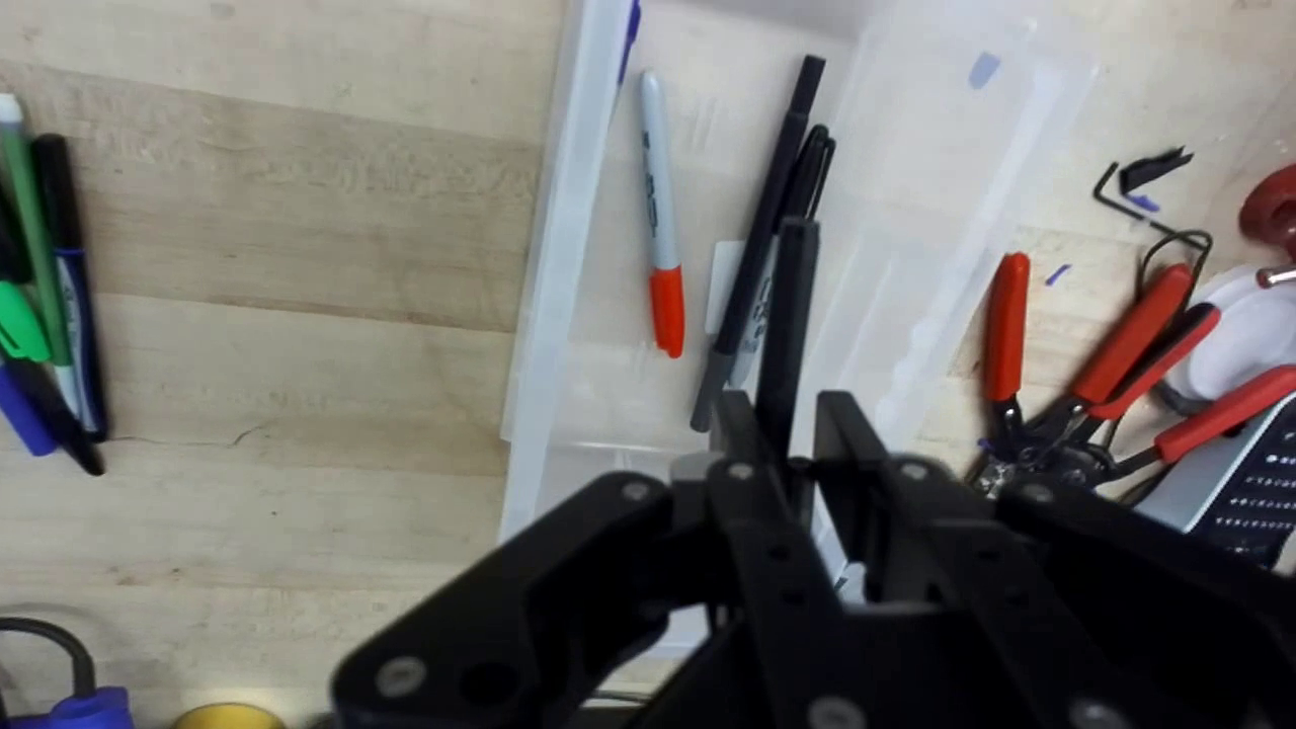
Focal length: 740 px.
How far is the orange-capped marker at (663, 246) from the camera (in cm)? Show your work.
Physical span ~ 13.2 cm
Edge pixels: (649, 72), (672, 357)
Apparent span = sqrt((672 - 649)**2 + (357 - 72)**2) = 286 px
Depth = focal length * physical span / apparent span = 740 * 13.2 / 286 = 34.2 cm
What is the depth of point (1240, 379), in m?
0.436
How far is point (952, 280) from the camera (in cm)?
25.9
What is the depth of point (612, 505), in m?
0.115
